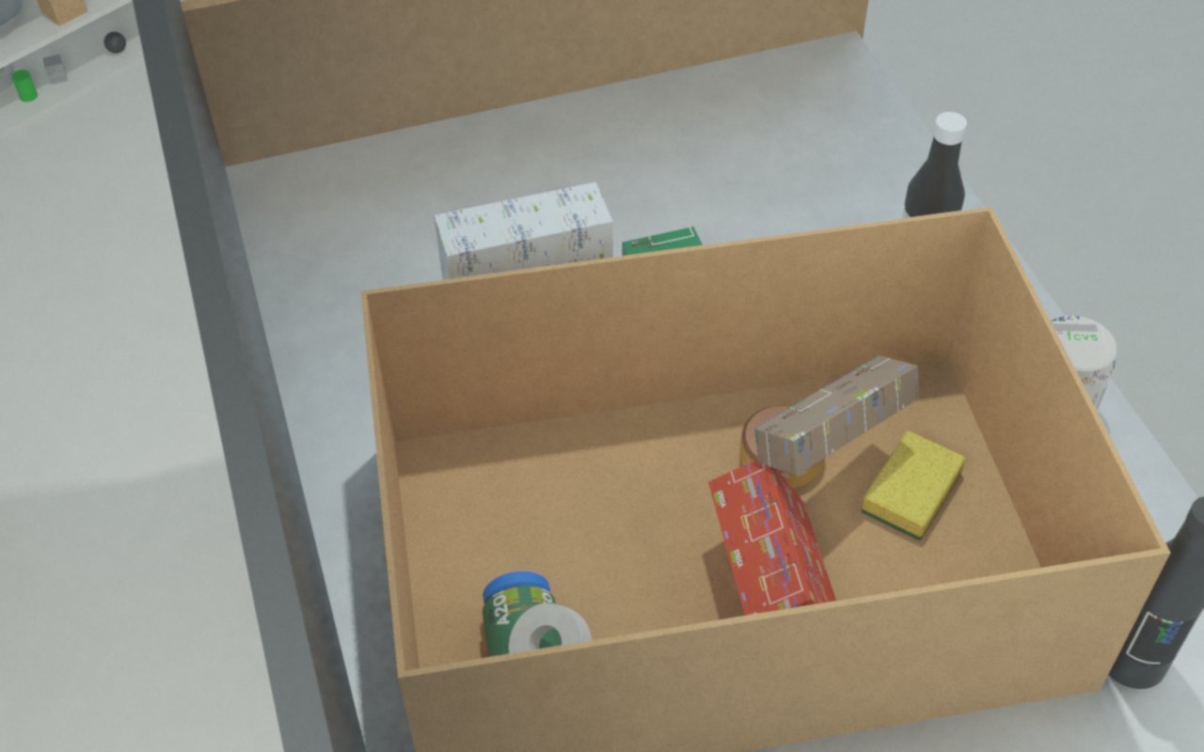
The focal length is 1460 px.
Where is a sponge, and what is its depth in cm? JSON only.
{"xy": [913, 485], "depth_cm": 141.2}
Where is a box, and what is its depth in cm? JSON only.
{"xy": [769, 540], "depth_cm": 128.2}
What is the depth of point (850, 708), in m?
1.239
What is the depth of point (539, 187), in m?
1.740
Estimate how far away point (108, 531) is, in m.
2.173
